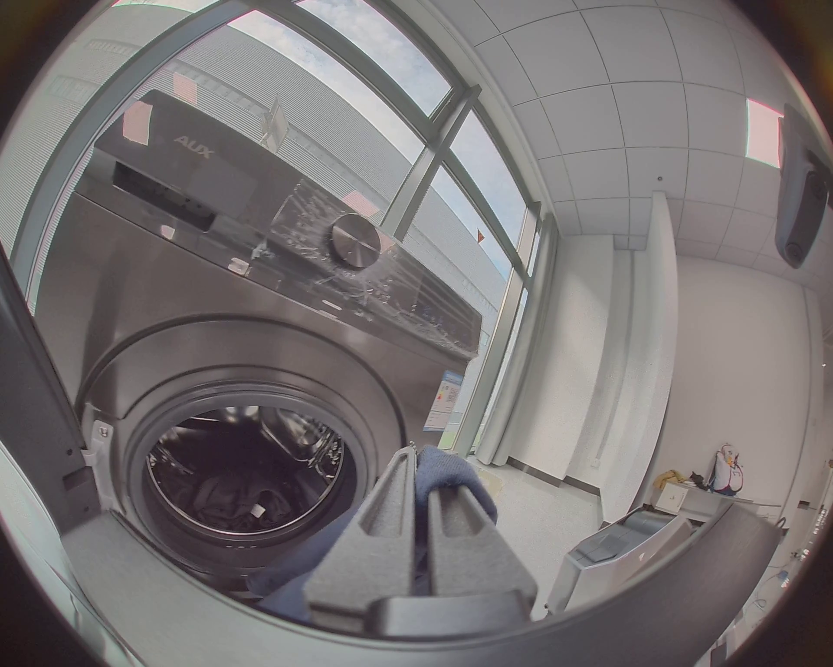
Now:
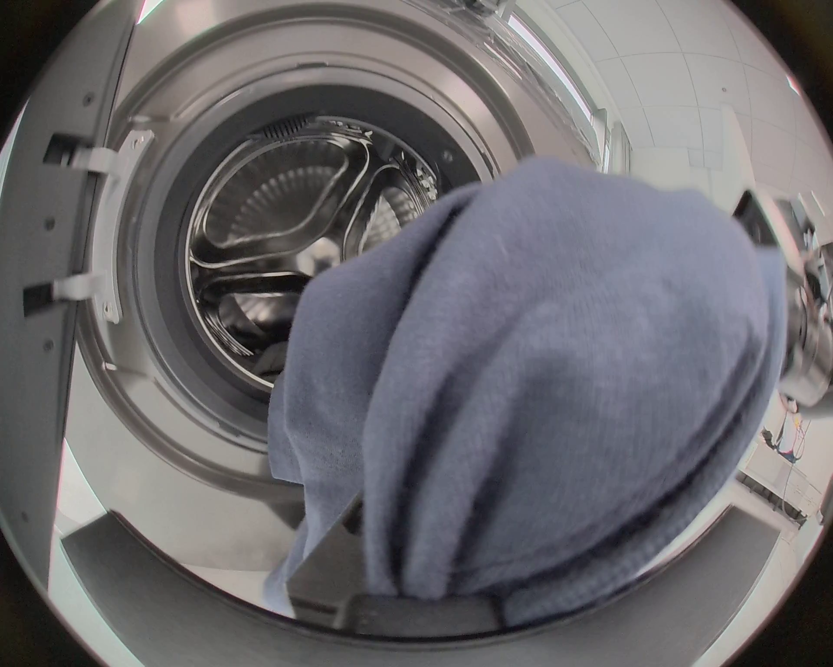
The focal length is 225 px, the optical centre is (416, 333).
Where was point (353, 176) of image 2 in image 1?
hidden
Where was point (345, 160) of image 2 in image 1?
hidden
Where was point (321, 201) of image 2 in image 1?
hidden
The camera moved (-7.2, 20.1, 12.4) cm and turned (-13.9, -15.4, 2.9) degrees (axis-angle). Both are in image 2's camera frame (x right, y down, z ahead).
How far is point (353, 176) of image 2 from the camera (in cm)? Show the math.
Same point in image 1: hidden, so can't triangulate
Depth ≈ 36.6 cm
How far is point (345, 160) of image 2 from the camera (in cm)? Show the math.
Same point in image 1: hidden, so can't triangulate
Depth ≈ 35.5 cm
